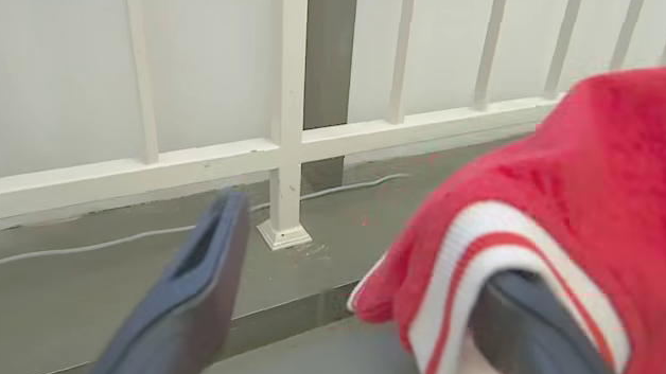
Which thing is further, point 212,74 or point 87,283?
point 212,74

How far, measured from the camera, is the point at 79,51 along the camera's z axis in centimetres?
82.7

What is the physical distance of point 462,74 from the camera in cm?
120.6

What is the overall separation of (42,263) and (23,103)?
0.261m

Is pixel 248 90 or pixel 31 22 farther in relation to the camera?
pixel 248 90

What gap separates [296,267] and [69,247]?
0.371m

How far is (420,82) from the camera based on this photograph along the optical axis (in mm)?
1156

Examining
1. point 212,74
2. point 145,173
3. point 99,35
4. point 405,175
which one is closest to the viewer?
point 145,173

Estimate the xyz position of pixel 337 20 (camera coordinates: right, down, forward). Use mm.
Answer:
(9, -309, 954)

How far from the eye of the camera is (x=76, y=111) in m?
0.871

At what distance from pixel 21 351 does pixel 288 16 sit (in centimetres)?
55.6

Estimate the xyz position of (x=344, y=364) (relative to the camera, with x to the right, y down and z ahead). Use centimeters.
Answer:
(1.6, 26.1, 76.0)

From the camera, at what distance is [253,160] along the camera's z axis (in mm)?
774

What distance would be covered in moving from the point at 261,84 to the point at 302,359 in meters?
0.530

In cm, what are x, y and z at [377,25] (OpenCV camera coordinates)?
(8.6, -31.8, 101.3)

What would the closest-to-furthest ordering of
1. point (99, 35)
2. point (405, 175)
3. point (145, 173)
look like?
point (145, 173), point (99, 35), point (405, 175)

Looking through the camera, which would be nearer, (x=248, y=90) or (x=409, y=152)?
(x=248, y=90)

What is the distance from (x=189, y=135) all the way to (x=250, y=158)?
0.270 m

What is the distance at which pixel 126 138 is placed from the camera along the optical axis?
0.916 metres

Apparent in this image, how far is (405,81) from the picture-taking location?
849 mm

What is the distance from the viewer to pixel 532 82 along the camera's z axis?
1.232 m

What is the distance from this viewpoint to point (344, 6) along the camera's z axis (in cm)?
94.8

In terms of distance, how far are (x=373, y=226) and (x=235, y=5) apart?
46.7cm
